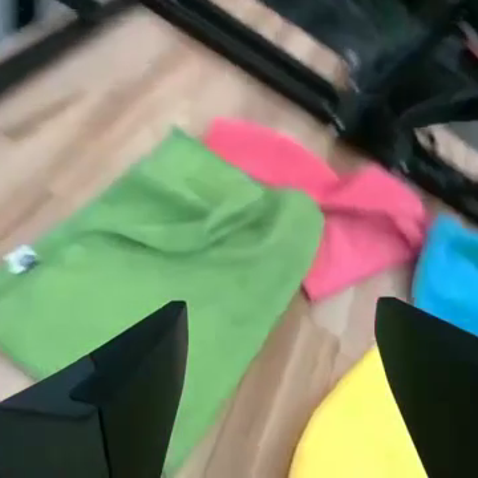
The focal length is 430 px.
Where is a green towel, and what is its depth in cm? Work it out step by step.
Location: (199, 238)
Edges: (71, 217), (258, 348)
Apparent size = √((258 − 71)² + (348 − 217)²) = 228 px
Actual size ≈ 19.9 cm
Distance = focal length × actual size ÷ apparent size = 430 × 19.9 ÷ 228 = 37.5 cm
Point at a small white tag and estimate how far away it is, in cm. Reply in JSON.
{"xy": [21, 259], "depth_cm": 33.2}
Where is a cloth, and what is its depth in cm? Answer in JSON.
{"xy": [477, 280], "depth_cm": 51.7}
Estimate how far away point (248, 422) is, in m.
0.344
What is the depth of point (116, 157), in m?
0.425
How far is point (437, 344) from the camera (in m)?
0.078
